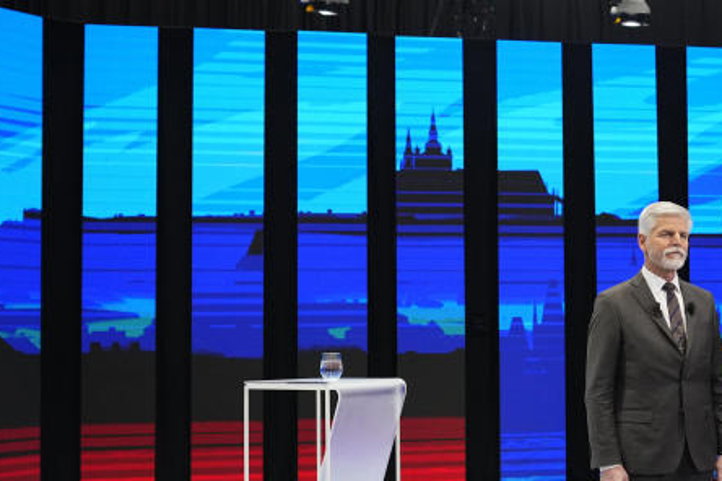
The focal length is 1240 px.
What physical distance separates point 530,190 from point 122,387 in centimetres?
281

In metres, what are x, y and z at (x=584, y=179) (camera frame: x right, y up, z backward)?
(1.46, 0.40, -8.01)

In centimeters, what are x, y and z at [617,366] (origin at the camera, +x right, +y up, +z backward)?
(76, -37, -368)

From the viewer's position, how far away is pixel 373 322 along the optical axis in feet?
25.2

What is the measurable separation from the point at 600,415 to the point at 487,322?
4.16 meters

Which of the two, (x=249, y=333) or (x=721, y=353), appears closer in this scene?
(x=721, y=353)

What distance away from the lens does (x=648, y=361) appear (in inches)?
143

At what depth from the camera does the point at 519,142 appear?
7873 mm

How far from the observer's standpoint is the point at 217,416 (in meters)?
7.46

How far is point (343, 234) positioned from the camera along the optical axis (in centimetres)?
767

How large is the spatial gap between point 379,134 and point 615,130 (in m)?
1.58

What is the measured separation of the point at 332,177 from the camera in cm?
767

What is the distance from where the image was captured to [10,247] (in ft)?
23.7

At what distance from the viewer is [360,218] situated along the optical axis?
7.69m

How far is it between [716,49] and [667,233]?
16.3 ft

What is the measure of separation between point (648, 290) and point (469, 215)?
4125 millimetres

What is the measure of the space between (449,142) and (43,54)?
8.32 feet

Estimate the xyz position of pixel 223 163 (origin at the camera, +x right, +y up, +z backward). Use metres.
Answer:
(-0.84, 0.47, -7.60)

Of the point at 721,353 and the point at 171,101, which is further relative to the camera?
the point at 171,101

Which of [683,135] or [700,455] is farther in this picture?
[683,135]

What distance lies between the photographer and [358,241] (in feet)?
25.2
